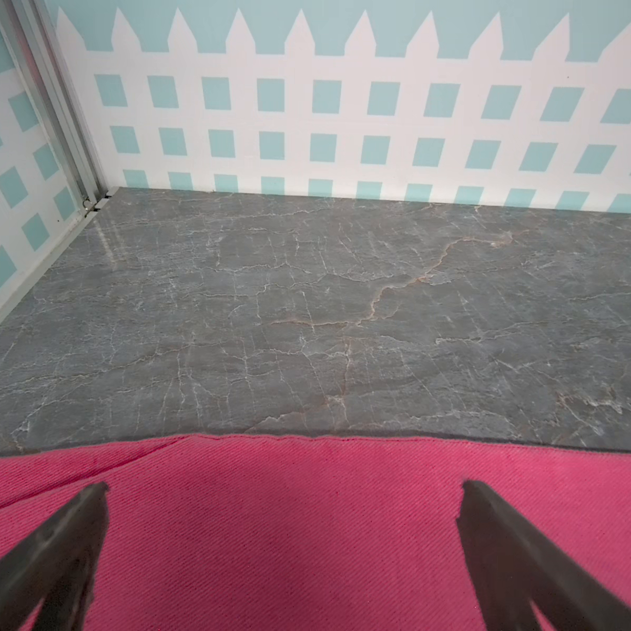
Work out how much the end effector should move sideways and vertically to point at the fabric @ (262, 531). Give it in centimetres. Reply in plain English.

You point straight at the fabric @ (262, 531) after moving 1.1 cm to the left and 8.6 cm down.

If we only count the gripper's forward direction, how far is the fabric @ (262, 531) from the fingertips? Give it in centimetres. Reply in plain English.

To be level with the fabric @ (262, 531), the gripper must still advance 4.8 cm.

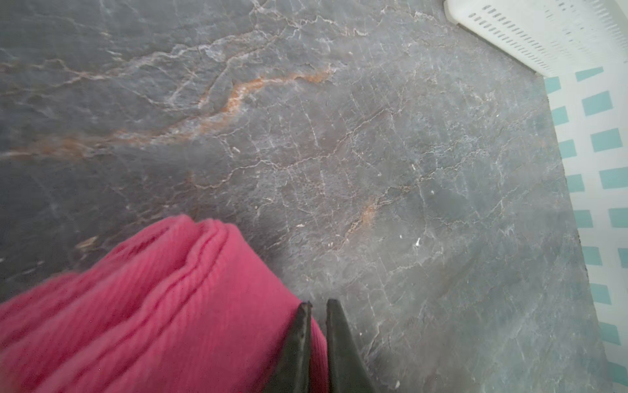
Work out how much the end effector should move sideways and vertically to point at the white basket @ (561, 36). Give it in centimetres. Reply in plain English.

You point straight at the white basket @ (561, 36) after moving 29.9 cm to the right and 12.5 cm up.

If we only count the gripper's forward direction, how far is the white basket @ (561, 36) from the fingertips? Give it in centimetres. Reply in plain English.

To be level with the white basket @ (561, 36), the gripper must still advance 25.7 cm.

